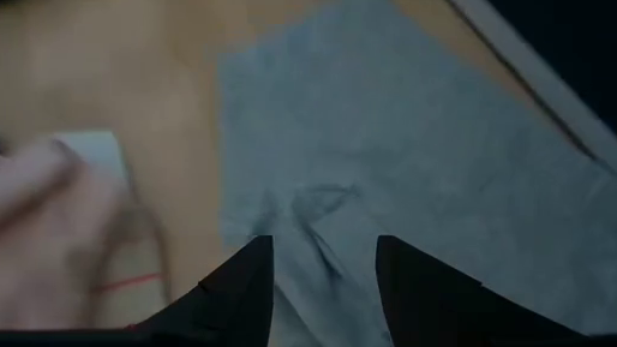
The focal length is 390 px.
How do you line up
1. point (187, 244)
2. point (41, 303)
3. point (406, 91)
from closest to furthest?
point (41, 303)
point (187, 244)
point (406, 91)

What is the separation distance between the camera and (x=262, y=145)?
0.20 meters

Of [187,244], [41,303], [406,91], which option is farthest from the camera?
[406,91]

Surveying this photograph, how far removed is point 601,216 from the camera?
184 millimetres

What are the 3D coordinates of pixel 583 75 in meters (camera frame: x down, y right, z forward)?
(-0.043, 0.120, 0.176)

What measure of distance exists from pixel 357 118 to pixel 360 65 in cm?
3.5

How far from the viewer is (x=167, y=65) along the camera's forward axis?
0.734 feet

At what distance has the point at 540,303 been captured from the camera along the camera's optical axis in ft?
0.55

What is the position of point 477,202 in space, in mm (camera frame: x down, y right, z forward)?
(14, 80, 188)

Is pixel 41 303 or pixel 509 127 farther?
pixel 509 127

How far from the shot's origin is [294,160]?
0.648 feet

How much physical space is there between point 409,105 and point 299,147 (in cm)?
6.4

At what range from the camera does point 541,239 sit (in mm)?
180

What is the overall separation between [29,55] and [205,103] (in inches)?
4.67

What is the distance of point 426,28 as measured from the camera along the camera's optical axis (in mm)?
235

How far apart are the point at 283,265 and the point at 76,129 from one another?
13.7 cm

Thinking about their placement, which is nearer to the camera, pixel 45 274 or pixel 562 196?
pixel 45 274

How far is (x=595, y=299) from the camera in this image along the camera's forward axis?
0.554ft

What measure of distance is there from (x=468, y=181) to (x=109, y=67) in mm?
208

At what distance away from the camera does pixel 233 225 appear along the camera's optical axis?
183mm

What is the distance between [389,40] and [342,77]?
0.127 ft

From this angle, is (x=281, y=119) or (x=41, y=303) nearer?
(x=41, y=303)

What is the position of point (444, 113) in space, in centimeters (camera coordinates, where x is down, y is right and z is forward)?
(-3.1, 7.1, 20.9)
